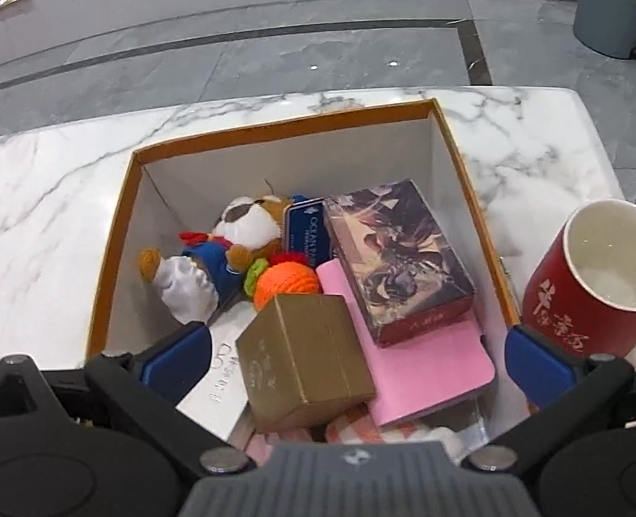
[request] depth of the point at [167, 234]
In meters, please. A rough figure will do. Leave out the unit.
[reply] 0.34
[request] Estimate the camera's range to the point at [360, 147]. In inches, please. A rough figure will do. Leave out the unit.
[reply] 12
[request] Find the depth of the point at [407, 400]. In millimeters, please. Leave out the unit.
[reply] 228
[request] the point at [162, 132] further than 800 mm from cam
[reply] No
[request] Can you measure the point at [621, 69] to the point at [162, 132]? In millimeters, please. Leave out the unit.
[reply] 1261
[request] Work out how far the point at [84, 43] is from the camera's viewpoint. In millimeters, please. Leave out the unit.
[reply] 1599
